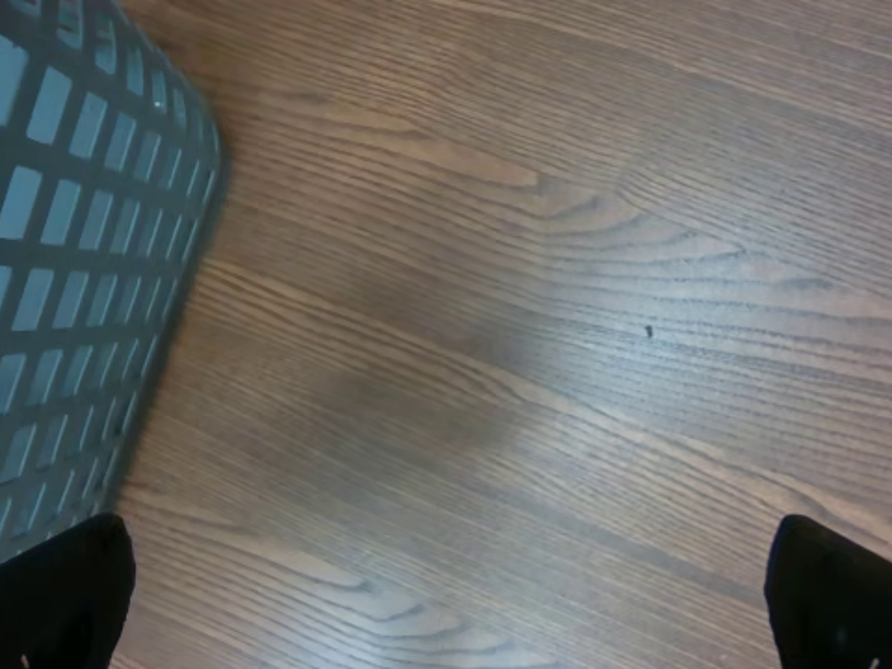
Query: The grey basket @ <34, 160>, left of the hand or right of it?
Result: left
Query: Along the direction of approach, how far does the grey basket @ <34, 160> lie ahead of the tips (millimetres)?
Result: 153 mm
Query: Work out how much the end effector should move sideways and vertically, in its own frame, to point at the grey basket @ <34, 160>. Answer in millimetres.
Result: left by 147 mm, up by 34 mm
